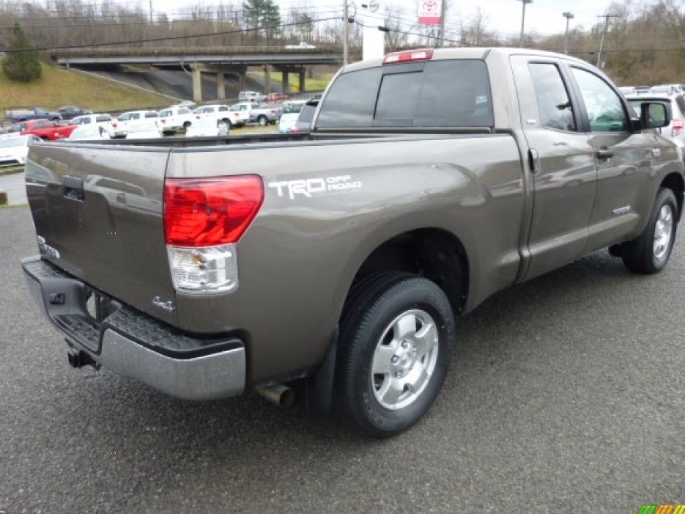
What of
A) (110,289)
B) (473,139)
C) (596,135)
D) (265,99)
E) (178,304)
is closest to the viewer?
(178,304)

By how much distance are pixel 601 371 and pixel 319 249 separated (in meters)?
2.24

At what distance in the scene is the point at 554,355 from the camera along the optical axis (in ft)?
12.2

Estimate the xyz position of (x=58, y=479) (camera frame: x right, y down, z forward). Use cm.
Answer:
(-131, 103, 253)

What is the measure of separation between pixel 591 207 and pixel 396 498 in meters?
2.60

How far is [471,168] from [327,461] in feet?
5.49

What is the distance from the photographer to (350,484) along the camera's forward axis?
2.51 meters

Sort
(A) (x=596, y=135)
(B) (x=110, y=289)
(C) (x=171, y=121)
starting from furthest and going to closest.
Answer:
1. (C) (x=171, y=121)
2. (A) (x=596, y=135)
3. (B) (x=110, y=289)

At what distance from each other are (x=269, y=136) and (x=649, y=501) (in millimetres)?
3423

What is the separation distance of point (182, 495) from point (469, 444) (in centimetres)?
139

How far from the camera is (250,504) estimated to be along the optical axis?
2376 millimetres

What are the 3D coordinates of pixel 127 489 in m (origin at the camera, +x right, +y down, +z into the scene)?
(-0.96, 1.04, 2.47)

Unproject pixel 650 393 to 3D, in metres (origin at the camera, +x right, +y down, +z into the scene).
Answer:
(1.77, 0.79, 3.20)

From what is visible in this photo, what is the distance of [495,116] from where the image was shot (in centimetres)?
332

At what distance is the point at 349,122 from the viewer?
14.0ft

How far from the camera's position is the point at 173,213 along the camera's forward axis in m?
2.00

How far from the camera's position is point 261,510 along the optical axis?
7.69ft

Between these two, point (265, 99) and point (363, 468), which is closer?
point (363, 468)

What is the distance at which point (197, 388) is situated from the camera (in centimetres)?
209

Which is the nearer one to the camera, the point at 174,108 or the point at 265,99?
the point at 174,108

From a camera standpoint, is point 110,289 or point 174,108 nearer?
point 110,289

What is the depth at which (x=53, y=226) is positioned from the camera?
284cm

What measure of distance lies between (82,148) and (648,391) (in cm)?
331
